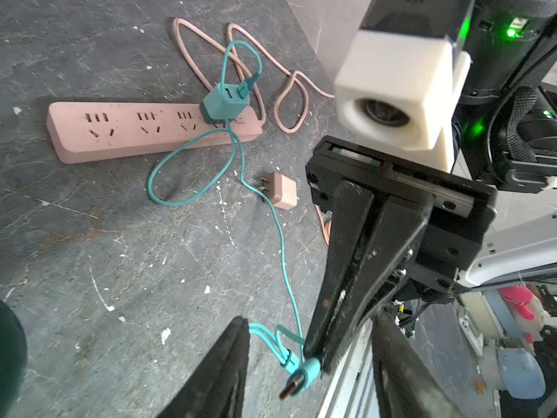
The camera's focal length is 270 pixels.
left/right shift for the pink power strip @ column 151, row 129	Left 0.160m.
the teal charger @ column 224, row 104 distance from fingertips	0.263m.
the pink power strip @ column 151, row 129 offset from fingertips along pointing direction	0.201m.
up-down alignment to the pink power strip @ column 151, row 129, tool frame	Up 0.008m.
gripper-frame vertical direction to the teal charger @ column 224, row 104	Up.
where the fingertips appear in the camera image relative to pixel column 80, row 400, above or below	Above.
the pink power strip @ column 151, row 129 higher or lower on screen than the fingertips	Higher.
